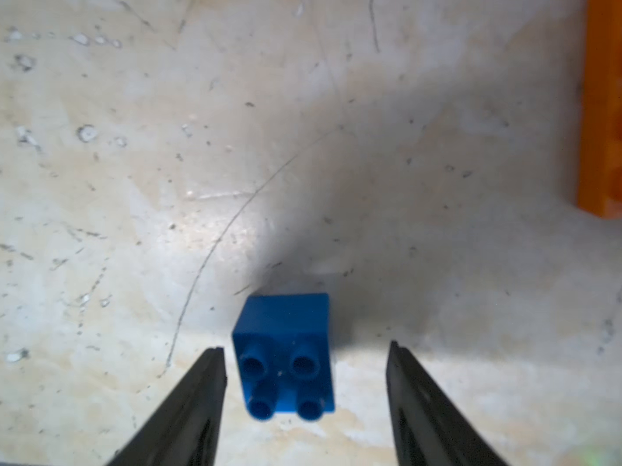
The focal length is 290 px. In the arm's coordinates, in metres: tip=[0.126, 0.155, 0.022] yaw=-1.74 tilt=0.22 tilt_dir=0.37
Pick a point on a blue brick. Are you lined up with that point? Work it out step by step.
Blue brick: at (284, 356)
Going straight down, the gripper lands at: (297, 365)
Offset right in the picture: about -0.003 m
Offset up in the picture: about 0.009 m
Picture right, in the arm's axes = (cos(yaw), sin(yaw)) = (cos(-1.74), sin(-1.74)) = (-0.168, -0.986)
Picture up, in the arm's axes = (-sin(yaw), cos(yaw)) = (0.986, -0.168)
Move = offset right * picture right + offset up * picture up = -0.003 * (-0.168, -0.986) + 0.009 * (0.986, -0.168) = (0.009, 0.001) m
New position = tip + move = (0.126, 0.155) + (0.009, 0.001) = (0.135, 0.156) m
Length of the move = sqrt(0.009^2 + 0.001^2) = 0.009 m
Lined up (within 0.02 m)? 0.009 < 0.02, so yes
